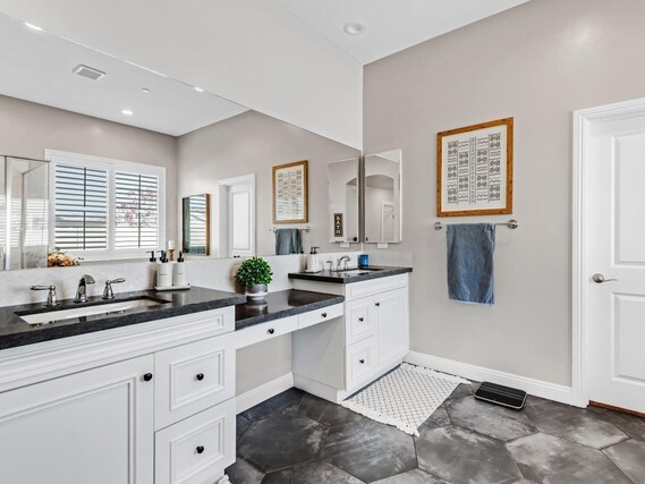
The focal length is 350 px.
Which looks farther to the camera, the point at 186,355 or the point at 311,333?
the point at 311,333

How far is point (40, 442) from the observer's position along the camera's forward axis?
1183mm

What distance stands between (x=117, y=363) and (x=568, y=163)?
2.88 m

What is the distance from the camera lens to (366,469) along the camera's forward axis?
1785 mm

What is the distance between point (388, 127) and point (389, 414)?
2.45 meters

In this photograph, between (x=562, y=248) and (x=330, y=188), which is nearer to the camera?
(x=562, y=248)

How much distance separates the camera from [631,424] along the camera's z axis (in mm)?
2138

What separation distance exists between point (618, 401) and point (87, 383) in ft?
10.1

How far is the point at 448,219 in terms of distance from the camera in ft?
9.71

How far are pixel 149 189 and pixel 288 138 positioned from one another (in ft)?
3.88

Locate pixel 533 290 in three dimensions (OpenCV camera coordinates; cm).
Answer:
(157, 36, 257)

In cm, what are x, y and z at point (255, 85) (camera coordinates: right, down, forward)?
(-46, -108, 246)

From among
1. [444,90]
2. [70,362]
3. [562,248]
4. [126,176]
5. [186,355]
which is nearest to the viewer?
[70,362]

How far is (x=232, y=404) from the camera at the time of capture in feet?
5.72

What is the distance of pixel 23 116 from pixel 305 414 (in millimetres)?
2194

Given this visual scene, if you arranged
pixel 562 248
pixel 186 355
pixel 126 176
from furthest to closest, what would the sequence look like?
pixel 562 248, pixel 126 176, pixel 186 355

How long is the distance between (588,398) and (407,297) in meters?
1.47

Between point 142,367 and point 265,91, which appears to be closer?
point 142,367

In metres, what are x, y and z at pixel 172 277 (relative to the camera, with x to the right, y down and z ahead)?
(-0.84, 0.20, 2.03)

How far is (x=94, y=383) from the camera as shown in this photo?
1.29 m

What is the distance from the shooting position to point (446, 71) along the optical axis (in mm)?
2960

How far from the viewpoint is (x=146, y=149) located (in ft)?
6.33

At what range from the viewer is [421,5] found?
8.59 ft
